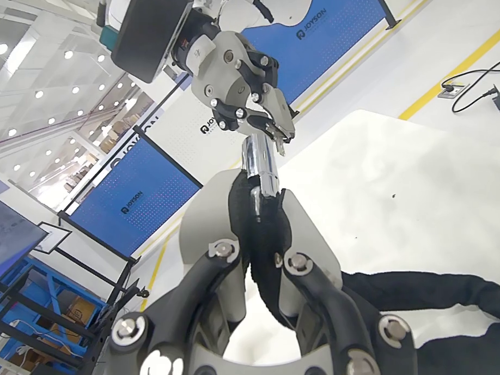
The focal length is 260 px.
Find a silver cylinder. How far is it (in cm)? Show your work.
Pixel: (257, 147)
Endpoints: (243, 168), (275, 163)
Apparent size = √((275 - 243)² + (168 - 163)²) = 32 px
Physical size ≈ 1.6 cm
Depth = focal length · physical size / apparent size = 260 · 1.6 / 32 = 13.0 cm
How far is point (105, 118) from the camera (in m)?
5.204
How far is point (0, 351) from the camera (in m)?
1.864
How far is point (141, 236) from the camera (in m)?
3.575
